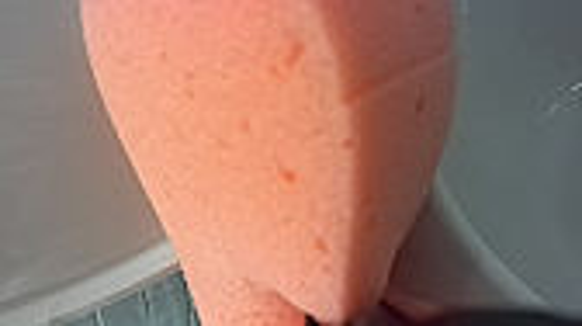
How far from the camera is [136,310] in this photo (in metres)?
0.604
